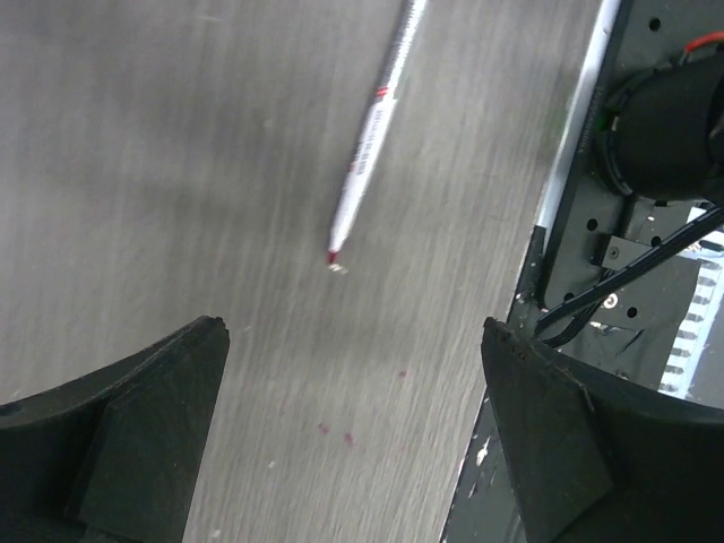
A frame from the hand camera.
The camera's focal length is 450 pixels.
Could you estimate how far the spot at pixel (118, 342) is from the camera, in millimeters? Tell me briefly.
Roughly 211 millimeters.

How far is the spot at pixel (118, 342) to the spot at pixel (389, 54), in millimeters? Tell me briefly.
Just about 187 millimeters.

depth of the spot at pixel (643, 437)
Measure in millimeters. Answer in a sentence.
It's roughly 65 millimeters from the lens.

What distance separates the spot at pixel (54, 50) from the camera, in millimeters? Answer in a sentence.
It's roughly 185 millimeters from the lens.

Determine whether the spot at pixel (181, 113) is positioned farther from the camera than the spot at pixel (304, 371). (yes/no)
no

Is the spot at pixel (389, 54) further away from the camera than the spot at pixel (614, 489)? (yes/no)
yes

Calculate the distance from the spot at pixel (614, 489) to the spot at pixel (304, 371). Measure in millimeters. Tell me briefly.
Roughly 173 millimeters.

